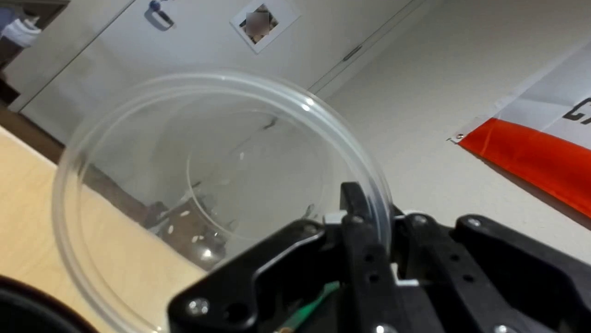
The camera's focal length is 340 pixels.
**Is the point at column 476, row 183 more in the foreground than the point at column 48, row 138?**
Yes

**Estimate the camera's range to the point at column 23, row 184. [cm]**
46.6 centimetres

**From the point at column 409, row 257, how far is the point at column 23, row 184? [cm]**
54.8 centimetres

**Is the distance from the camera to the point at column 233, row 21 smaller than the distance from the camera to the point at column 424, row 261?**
No

